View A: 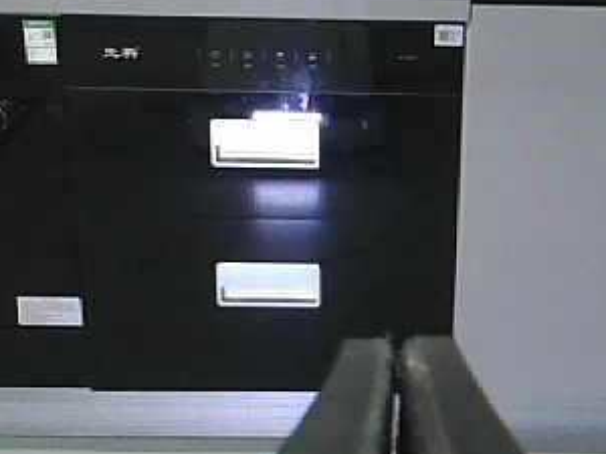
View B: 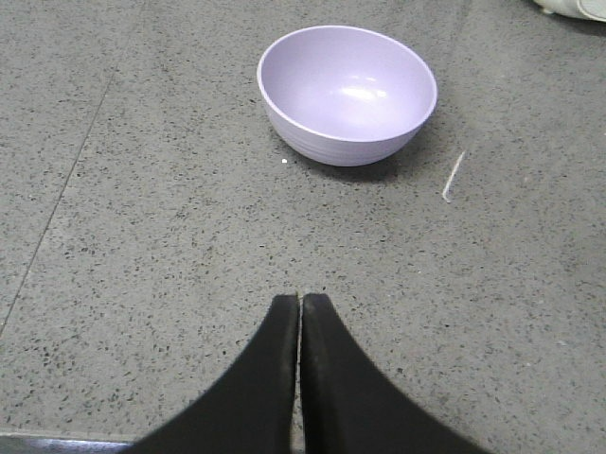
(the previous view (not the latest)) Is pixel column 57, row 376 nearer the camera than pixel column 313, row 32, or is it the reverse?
I'd say pixel column 313, row 32.

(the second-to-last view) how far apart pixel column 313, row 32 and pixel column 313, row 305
Roughly 0.45 m.

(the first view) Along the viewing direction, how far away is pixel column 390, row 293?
1.60 m, roughly.

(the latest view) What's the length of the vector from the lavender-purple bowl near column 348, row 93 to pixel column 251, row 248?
Around 0.17 m.

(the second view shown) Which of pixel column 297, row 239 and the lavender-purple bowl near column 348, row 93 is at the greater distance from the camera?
The farther one is the lavender-purple bowl near column 348, row 93.

